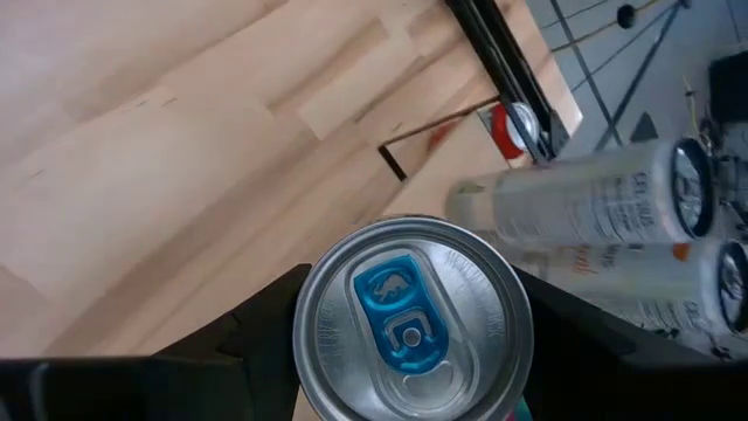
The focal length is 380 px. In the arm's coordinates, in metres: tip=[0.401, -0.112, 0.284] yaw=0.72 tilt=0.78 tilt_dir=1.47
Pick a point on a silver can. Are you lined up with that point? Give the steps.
Silver can: at (414, 319)
Where the gripper would land if lowered straight down: (195, 268)
Error right in the image ≈ -0.018 m (measured parallel to the ground, though from here the point appears right of the landing spot)
Error up in the image ≈ -0.008 m
Image right, in the arm's axes = (cos(yaw), sin(yaw)) = (cos(0.72), sin(0.72)) = (0.752, 0.659)
Image up, in the arm's axes = (-sin(yaw), cos(yaw)) = (-0.659, 0.752)
Move = error right × image right + error up × image up = -0.018 × (0.752, 0.659) + (-0.008) × (-0.659, 0.752) = (-0.008, -0.018) m
Goal = tip + move = (0.401, -0.112) + (-0.008, -0.018) = (0.393, -0.130) m
Distance to move = √((-0.008)² + (-0.018)²) = 0.01970 m
Lined up (within 0.02 m)? 0.01970 < 0.02, so yes
